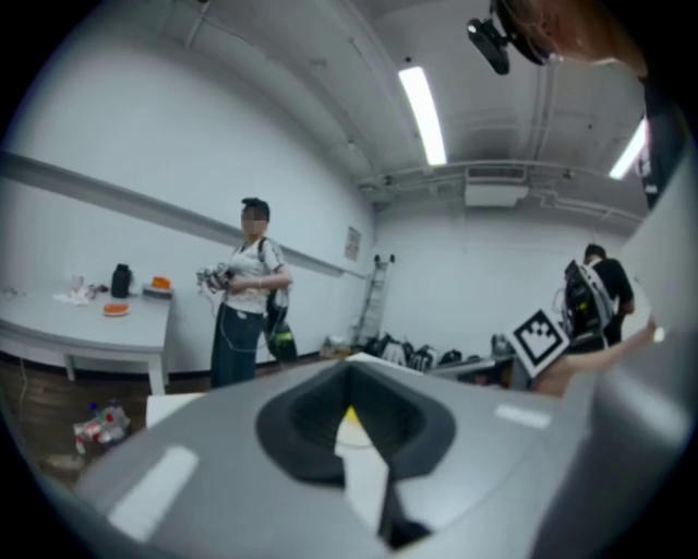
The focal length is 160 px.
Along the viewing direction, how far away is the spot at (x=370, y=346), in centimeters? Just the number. 249.4
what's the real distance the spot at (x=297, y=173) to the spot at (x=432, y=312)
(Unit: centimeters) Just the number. 290.4
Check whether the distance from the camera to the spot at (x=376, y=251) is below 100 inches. No.
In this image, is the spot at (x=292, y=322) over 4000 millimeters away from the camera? No.
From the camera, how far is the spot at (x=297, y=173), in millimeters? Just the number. 1761
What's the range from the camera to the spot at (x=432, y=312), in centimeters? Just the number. 260.6
